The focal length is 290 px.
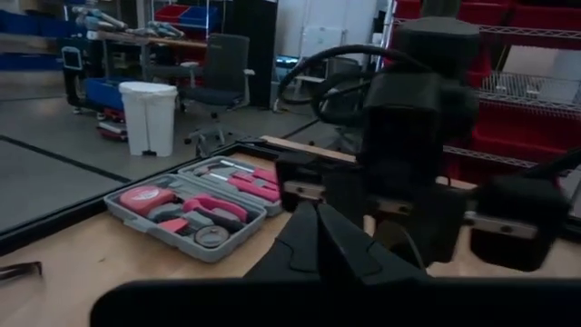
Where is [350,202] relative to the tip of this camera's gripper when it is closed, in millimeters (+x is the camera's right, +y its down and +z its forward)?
(29, 5, 87)

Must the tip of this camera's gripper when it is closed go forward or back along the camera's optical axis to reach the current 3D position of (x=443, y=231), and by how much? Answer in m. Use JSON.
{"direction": "forward", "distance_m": 0.076}

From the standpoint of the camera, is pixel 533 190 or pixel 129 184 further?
pixel 129 184

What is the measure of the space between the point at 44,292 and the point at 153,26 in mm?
3938

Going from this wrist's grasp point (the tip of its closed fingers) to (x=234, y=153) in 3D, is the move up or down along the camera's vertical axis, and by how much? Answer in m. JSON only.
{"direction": "up", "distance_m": 0.047}

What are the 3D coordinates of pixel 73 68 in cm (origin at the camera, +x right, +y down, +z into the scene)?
(-244.0, -108.3, 323.4)

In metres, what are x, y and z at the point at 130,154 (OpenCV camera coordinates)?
(-1.421, -0.097, 2.562)

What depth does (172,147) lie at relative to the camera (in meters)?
2.792

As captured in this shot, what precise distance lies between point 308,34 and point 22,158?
3753mm

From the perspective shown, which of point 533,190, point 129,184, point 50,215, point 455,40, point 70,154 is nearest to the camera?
point 533,190

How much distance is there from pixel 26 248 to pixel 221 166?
302 mm

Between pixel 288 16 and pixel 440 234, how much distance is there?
4.947m

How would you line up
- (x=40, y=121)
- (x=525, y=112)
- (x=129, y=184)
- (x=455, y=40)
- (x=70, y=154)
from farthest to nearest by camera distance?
1. (x=40, y=121)
2. (x=70, y=154)
3. (x=525, y=112)
4. (x=129, y=184)
5. (x=455, y=40)

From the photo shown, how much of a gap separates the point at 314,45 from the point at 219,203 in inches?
175.96

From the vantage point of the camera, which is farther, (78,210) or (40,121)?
(40,121)

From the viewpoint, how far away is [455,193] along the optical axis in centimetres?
17.6

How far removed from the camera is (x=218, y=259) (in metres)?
0.337

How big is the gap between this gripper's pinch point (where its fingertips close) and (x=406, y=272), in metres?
0.052

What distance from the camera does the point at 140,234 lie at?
0.374m

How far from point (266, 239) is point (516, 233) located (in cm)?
28.4

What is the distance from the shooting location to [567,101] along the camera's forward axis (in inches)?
63.37

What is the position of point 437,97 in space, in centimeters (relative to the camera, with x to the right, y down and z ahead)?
(9.1, -4.3, 18.4)

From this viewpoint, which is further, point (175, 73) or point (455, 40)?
point (175, 73)

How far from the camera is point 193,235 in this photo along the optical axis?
1.177 feet

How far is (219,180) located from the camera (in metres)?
0.505

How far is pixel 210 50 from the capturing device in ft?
10.477

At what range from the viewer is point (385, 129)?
0.633 feet
